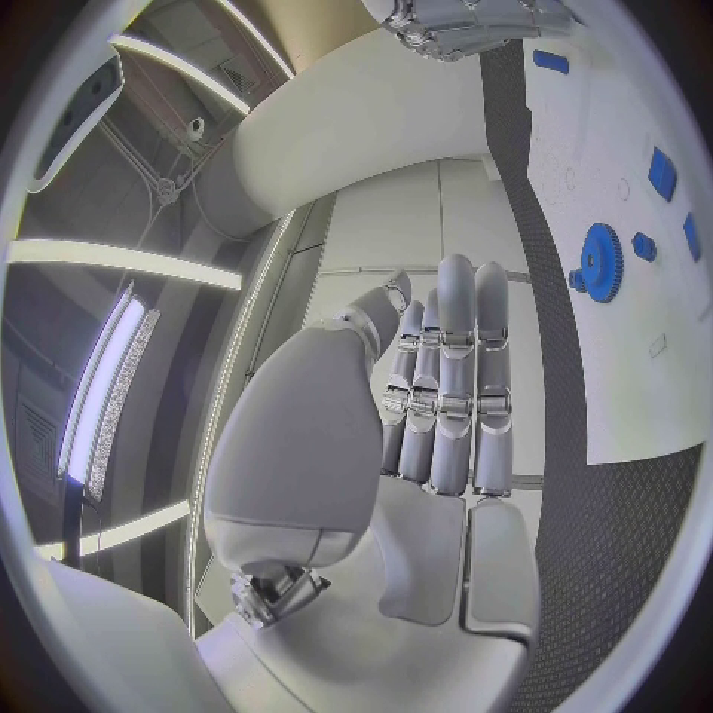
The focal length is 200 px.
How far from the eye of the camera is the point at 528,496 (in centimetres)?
69.3

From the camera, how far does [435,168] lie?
47.89 inches

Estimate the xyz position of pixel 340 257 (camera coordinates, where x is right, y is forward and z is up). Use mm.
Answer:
(-136, 1376, 578)

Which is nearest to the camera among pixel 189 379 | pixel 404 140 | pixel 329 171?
pixel 404 140

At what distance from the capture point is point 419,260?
1.125 m

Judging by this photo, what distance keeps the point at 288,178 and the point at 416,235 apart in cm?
90.4

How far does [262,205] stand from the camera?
1.283 m

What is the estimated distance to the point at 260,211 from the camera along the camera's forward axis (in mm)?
1330

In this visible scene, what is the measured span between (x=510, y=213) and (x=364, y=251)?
988 mm

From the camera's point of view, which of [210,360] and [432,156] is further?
[210,360]

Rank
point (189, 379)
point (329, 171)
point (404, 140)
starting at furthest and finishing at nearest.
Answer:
point (189, 379) → point (329, 171) → point (404, 140)

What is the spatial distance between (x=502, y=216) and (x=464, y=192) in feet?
0.971

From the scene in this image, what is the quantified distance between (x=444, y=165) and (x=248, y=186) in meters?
1.457

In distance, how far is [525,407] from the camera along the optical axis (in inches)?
31.10

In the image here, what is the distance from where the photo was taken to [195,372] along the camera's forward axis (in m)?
1.439

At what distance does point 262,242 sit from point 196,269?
2.188ft

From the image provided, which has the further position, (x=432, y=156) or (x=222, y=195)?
(x=222, y=195)

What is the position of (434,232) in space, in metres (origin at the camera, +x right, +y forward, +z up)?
(0.464, 1.121, 0.630)

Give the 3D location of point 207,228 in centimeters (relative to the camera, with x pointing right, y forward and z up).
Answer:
(-133.3, 133.1, 91.3)

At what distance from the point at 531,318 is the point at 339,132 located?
1.316 m

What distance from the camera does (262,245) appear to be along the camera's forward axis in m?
1.506

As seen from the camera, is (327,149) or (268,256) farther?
(268,256)

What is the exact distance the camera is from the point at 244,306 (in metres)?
1.406
